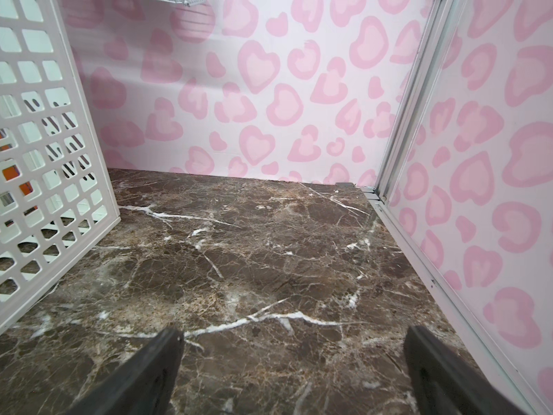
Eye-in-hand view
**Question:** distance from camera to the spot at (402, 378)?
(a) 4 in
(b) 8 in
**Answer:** (b) 8 in

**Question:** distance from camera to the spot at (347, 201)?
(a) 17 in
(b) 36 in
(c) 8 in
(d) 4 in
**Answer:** (a) 17 in

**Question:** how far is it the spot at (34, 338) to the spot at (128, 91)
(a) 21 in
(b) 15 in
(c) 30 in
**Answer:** (b) 15 in

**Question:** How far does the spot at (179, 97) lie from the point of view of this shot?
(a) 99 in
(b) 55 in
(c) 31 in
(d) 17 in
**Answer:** (d) 17 in

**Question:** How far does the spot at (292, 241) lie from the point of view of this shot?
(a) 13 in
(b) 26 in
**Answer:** (a) 13 in

